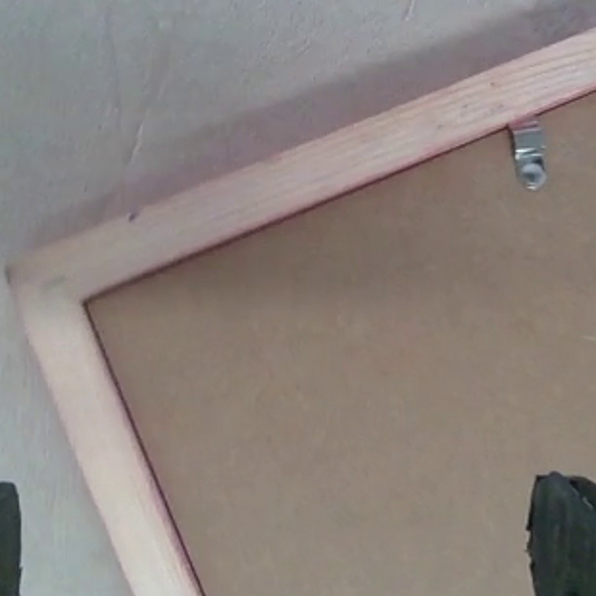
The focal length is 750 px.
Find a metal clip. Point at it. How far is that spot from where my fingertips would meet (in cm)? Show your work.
Where the fingertips would meet: pixel (278, 522), depth ≈ 9.5 cm
Metal clip: pixel (527, 133), depth ≈ 19.8 cm
Ahead = object depth - fingertip depth = 19.8 - 9.5 = 10.3 cm
Right of the fingertips ≈ 6.7 cm
Down from the fingertips ≈ -6.6 cm
Distance = √(ahead² + right² + down²) = √(10.3² + 6.7² + (-6.6)²) = 13.9 cm
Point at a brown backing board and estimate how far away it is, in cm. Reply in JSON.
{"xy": [352, 383], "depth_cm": 19.0}
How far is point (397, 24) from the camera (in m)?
0.210
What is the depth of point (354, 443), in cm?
18.9
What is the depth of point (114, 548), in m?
0.190
